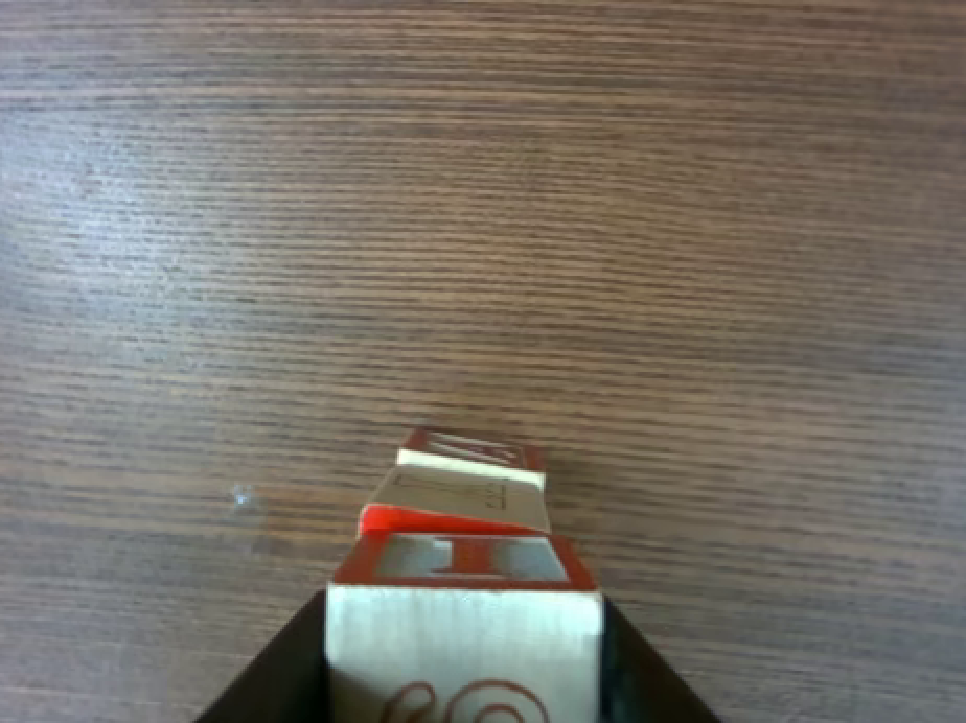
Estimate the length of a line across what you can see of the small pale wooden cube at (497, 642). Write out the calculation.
Real span: about 3.1 cm
Endpoints: (327, 642), (599, 642)
Span in pixels = 599 - 327 = 272 px
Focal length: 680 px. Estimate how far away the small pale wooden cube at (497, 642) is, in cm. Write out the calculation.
Distance from the camera = focal length * real span / span in pixels = 680 * 3.1 / 272 = 7.8 cm
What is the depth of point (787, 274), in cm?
15.9
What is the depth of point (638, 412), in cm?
16.3
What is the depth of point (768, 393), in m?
0.161
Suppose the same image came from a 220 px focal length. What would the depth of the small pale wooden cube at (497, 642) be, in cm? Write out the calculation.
Distance from the camera = focal length * real span / span in pixels = 220 * 3.1 / 272 = 2.5 cm
